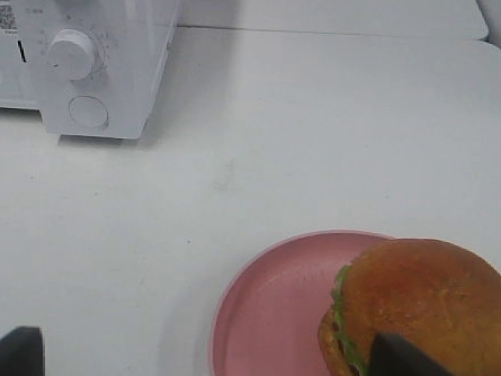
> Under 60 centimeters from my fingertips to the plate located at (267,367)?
Yes.
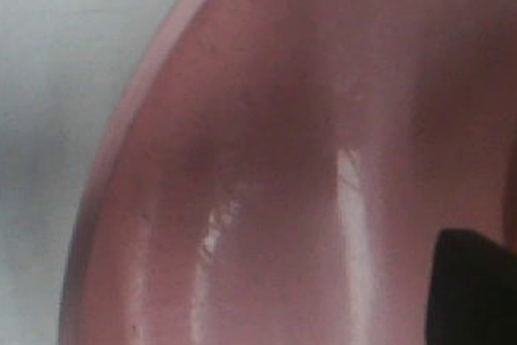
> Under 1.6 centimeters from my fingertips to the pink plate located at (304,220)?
No.
